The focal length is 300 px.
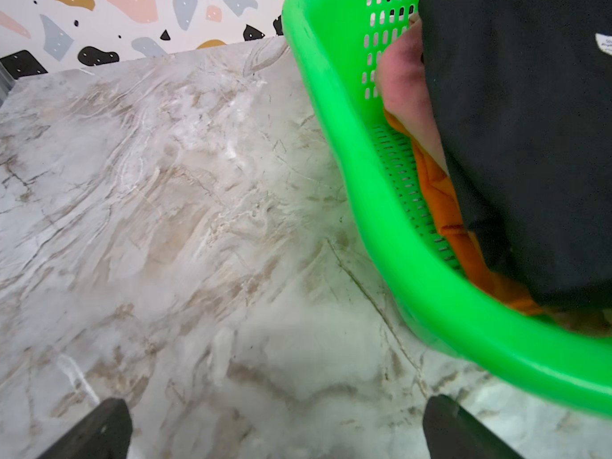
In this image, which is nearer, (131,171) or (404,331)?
(404,331)

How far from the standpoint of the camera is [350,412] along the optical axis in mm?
147

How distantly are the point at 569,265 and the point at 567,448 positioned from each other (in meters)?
0.084

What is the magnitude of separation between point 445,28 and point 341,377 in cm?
20.1

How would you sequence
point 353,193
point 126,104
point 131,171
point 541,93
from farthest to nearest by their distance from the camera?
point 126,104 > point 131,171 > point 541,93 > point 353,193

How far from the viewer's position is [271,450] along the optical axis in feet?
0.453

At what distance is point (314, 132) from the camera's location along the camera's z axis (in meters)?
0.267

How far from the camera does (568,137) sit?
0.152 m

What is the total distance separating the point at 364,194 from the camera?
9.0cm

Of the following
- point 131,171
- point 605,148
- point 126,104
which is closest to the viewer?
point 605,148

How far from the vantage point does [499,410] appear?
0.149 metres

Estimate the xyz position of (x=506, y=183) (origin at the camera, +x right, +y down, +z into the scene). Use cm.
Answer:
(8.9, -1.9, 14.2)

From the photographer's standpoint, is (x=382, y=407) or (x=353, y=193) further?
(x=382, y=407)

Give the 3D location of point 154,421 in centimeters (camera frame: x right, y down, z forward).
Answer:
(-7.8, 9.2, 14.4)

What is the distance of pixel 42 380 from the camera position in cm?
15.4

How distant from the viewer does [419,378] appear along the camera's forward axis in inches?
6.16

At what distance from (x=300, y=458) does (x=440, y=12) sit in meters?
0.250

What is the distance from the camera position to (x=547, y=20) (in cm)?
19.6

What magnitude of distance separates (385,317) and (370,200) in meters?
0.105

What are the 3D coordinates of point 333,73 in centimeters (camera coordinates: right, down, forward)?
(1.1, -6.1, 12.8)

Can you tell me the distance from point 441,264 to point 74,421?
18.8cm

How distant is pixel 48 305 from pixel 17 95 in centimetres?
29.1

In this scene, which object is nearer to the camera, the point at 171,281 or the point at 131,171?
the point at 171,281
